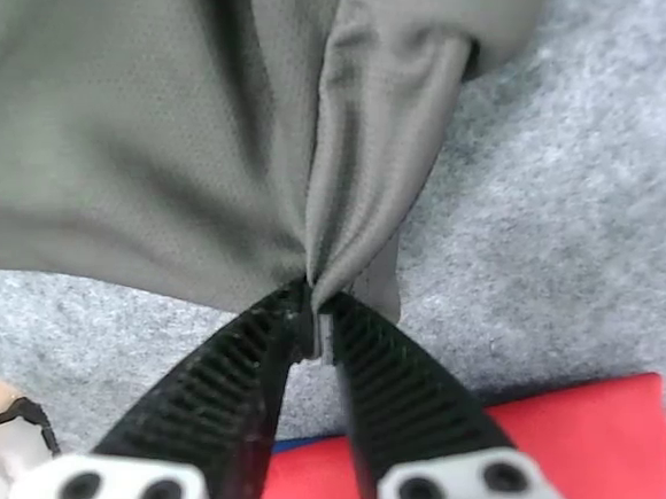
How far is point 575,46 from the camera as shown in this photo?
11.0cm

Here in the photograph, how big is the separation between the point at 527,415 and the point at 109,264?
0.129 metres

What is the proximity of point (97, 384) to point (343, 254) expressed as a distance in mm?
118

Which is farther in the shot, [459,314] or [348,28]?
[459,314]

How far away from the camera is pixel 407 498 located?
75mm

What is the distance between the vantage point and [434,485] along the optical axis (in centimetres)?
7.6

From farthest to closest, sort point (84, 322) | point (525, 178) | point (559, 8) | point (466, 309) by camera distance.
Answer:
point (84, 322)
point (466, 309)
point (525, 178)
point (559, 8)

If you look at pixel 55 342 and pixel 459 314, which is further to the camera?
pixel 55 342

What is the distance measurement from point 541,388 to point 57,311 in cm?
15.8

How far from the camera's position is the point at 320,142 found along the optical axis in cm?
12.4

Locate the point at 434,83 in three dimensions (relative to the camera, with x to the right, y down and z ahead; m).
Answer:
(0.021, -0.035, 0.110)

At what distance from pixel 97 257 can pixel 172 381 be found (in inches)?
2.80

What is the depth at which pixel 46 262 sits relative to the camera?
0.158 metres

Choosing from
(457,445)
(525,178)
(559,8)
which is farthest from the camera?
(525,178)

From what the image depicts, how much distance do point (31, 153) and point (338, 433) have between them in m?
0.132

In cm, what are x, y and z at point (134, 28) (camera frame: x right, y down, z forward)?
(-4.5, -5.0, 11.7)

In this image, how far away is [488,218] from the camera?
0.439 ft

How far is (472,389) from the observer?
0.167 meters

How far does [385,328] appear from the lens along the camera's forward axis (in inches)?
4.55

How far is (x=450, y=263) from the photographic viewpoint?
0.143m

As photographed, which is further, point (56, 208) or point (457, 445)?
point (56, 208)

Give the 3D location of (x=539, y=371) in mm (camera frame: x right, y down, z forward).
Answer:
(62, 37, 159)

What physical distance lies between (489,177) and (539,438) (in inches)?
3.03
